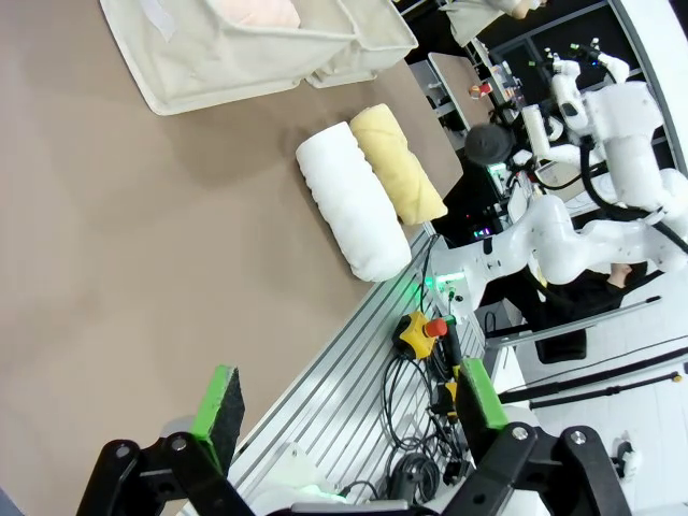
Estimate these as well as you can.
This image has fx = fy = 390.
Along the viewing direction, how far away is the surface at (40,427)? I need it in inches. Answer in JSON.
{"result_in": 7.8}
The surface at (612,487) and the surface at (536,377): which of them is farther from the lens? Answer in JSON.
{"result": "surface at (536,377)"}
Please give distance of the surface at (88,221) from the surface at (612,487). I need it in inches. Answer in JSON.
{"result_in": 14.1}
